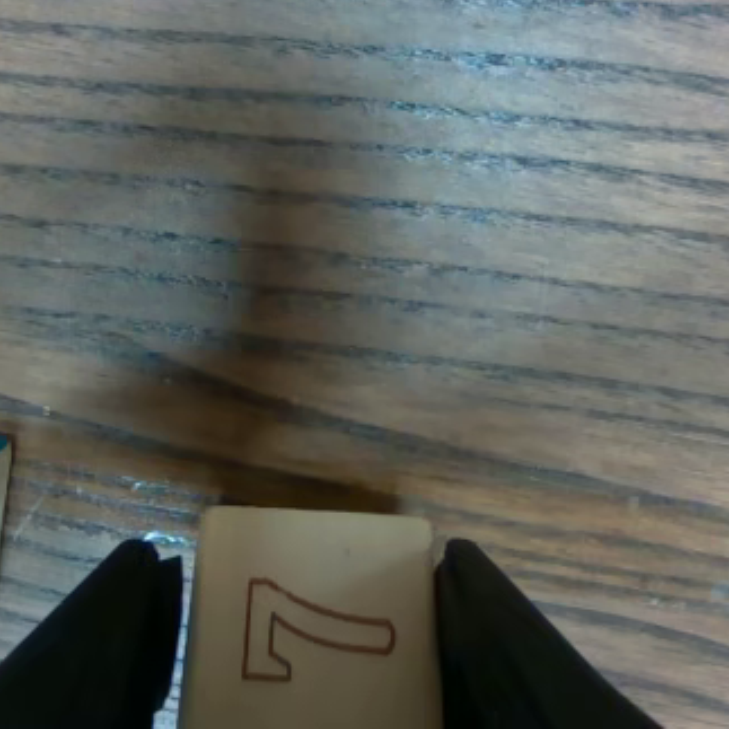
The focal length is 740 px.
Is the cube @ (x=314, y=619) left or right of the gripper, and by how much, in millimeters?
5 mm right, more or less.
